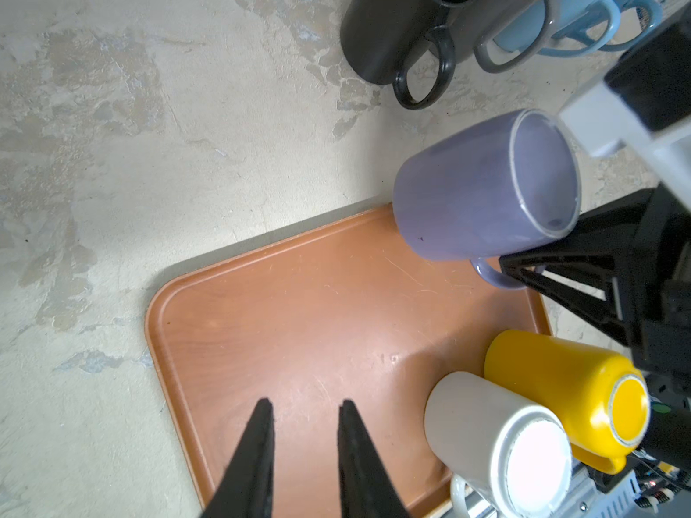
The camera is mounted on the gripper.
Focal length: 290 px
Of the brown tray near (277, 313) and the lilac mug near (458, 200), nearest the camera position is the lilac mug.
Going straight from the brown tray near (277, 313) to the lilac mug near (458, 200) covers 16.2 cm.
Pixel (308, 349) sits 26.0 cm from the camera.
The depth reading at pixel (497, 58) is 36.7 cm.
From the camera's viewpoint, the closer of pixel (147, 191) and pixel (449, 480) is pixel (147, 191).
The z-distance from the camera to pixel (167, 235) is 22.1 cm.
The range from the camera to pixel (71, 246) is 19.6 cm.
